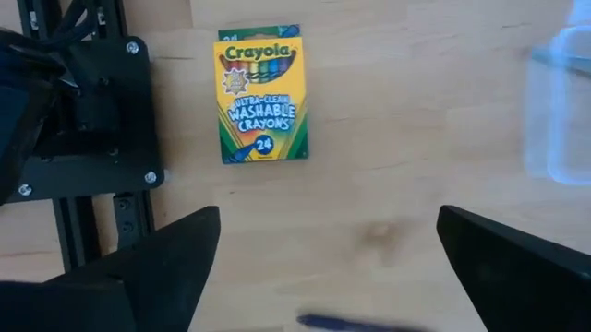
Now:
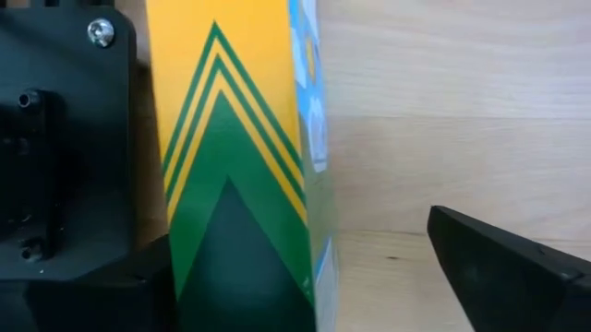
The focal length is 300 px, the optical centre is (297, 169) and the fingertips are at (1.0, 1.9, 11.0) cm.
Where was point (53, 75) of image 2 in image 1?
[110, 67]
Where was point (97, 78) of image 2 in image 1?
[129, 67]
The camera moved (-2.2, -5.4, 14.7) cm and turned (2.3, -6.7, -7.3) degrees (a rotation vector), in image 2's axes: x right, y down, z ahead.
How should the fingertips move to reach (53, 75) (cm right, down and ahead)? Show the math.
Match in image 1: (110, 67)
Lens distortion: small
Without the rotation = (110, 67) rotated by (-2.3, 6.7, 7.3) degrees = (170, 67)
Parallax in x = 170 - 53 = 117 px
Pixels from centre = 170 - 297 = -127 px
Depth = (focal length * move right - pixels from centre * move ahead) / parallax = (300 * (-2.2) - (-127) * 14.7) / 117 = (-660 - (-1866.9)) / 117 = 1206.9 / 117 = 10.3 cm
Right of the camera = (x - centre x) * depth / focal length = (53 - 297) * 10.3 / 300 = -8.4 cm
Down from the camera = (y - centre y) * depth / focal length = (75 - 169) * 10.3 / 300 = -3.2 cm
From the fingertips = (right, down, depth) - fingertips = (-8.4, -3.2, 10.3) - (1.0, 1.9, 11.0) = (-9.4, -5.1, -0.7) cm
If I closed now, would that point be between the fingertips? no
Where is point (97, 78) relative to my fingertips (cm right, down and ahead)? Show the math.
Match in image 1: (129, 67)
Lens distortion: small
Without the rotation = (129, 67) rotated by (-2.3, 6.7, 7.3) degrees = (187, 68)
Parallax in x = 187 - 97 = 90 px
Pixels from centre = 187 - 297 = -110 px
Depth = (focal length * move right - pixels from centre * move ahead) / parallax = (300 * (-2.2) - (-110) * 14.7) / 90 = (-660 - (-1617)) / 90 = 957 / 90 = 10.6 cm
Right of the camera ≈ -7.2 cm
Down from the camera ≈ -3.3 cm
From the fingertips = (right, down, depth) - fingertips = (-7.2, -3.3, 10.6) - (1.0, 1.9, 11.0) = (-8.2, -5.2, -0.4) cm
If I closed now, would that point be between the fingertips? no
